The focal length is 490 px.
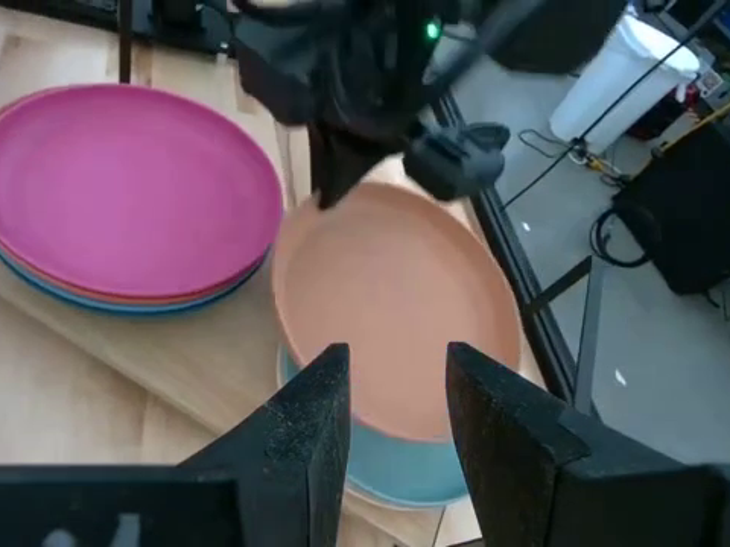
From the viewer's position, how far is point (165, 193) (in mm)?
368

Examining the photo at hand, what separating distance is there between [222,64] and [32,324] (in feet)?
1.283

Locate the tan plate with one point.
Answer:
[399, 310]

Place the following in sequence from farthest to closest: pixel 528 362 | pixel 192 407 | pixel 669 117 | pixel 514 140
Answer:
pixel 669 117 > pixel 514 140 > pixel 528 362 > pixel 192 407

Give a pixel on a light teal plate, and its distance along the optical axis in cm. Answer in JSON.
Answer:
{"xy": [399, 474], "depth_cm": 32.4}

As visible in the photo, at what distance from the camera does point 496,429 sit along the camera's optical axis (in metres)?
0.079

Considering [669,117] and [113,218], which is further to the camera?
[669,117]

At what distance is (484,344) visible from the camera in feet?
1.259

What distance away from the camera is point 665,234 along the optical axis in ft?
7.006

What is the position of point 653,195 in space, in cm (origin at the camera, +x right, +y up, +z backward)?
(125.6, 34.2, -215.1)

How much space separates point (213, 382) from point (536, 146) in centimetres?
246.4

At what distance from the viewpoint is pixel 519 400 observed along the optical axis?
0.077 m

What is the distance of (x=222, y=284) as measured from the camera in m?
0.330

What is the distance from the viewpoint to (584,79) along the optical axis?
98.05 inches

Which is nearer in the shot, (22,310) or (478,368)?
(478,368)

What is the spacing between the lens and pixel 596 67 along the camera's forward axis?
2411 mm

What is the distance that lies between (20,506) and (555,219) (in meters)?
2.298

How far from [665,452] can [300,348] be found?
5.656 feet

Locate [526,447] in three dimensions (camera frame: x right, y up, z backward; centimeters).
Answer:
(2.3, -2.4, -6.8)
